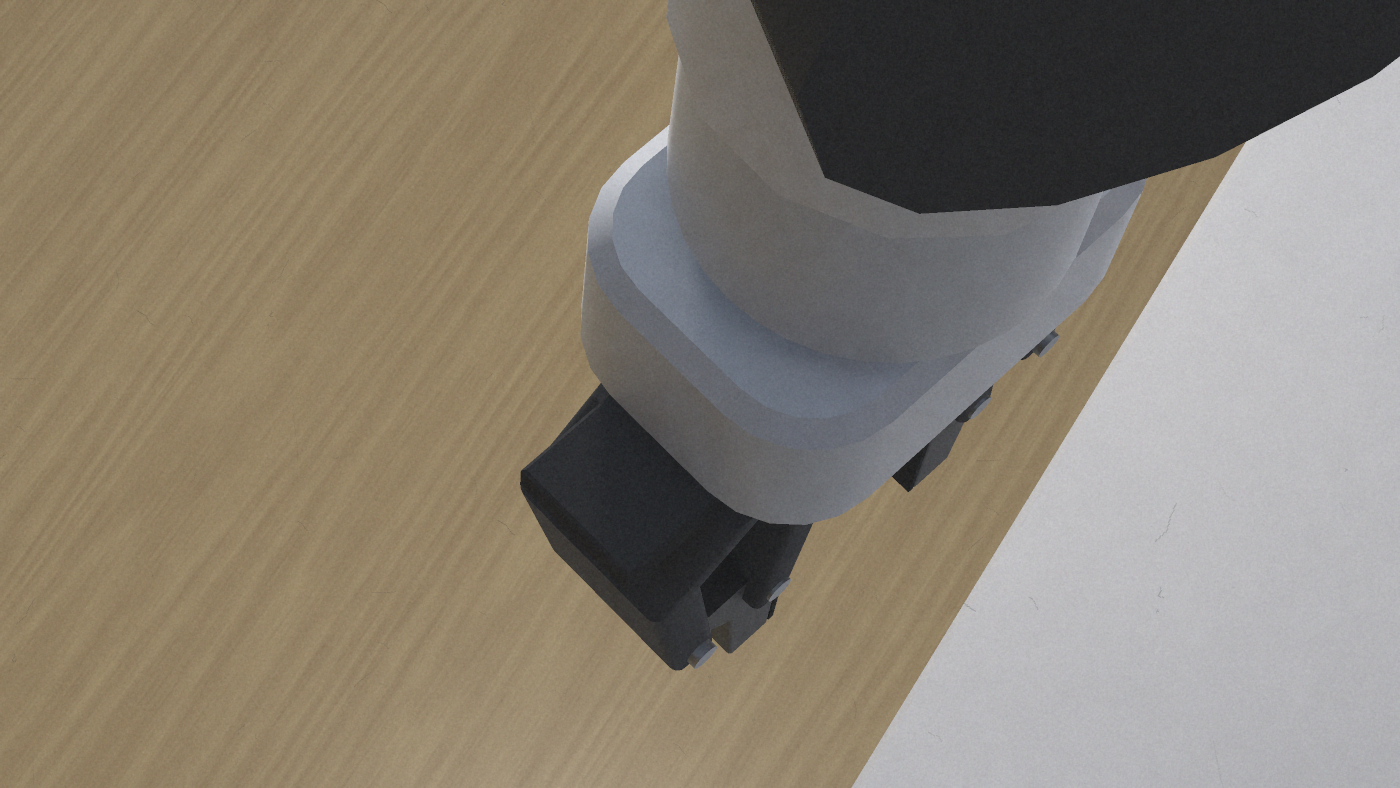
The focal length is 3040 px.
Not the pixel distance, the real one: how far is pixel (24, 34) from pixel (379, 237), in m? Roughly is fine. Answer: Approx. 0.2 m.
Not the pixel distance, the real one: how far is pixel (1139, 41) from pixel (65, 181), in m? Roughly is fine. Answer: Approx. 1.3 m.
Not the pixel distance, the real one: how far is pixel (823, 20) from pixel (659, 115), in m? Roughly is fine. Answer: Approx. 1.3 m.
